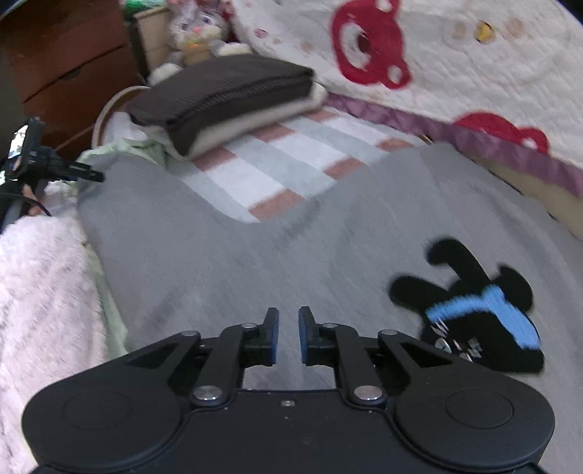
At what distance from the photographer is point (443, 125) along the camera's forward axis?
41.9 cm

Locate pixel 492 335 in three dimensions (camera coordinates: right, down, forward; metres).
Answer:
(0.200, 0.084, 0.206)

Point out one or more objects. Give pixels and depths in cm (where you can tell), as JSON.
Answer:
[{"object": "bear-print quilt", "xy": [456, 66], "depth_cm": 33.0}, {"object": "grey knitted sweater", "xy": [255, 255], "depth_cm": 30.3}, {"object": "fluffy pink cloth", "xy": [40, 292]}, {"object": "checked blanket", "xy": [284, 160], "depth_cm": 44.2}]

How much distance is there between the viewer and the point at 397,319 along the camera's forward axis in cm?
23.9

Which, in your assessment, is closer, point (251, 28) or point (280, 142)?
point (280, 142)

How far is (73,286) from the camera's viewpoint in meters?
0.196

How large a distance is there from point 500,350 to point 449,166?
0.309 metres

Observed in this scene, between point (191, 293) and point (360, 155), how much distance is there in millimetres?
349

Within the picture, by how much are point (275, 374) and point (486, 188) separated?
0.414 metres

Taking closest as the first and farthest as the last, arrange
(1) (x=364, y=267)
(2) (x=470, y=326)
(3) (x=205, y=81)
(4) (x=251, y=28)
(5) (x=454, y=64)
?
(2) (x=470, y=326)
(1) (x=364, y=267)
(5) (x=454, y=64)
(3) (x=205, y=81)
(4) (x=251, y=28)

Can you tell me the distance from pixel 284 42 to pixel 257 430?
0.825 m

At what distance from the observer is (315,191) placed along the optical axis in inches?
15.06

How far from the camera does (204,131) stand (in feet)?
1.443

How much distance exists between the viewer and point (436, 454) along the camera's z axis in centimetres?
3.4

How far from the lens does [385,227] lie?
312 millimetres

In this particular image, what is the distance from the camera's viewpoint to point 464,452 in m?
0.032

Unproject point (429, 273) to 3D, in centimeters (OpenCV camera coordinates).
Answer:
(14.8, 2.4, 26.3)

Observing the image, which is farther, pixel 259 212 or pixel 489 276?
pixel 259 212
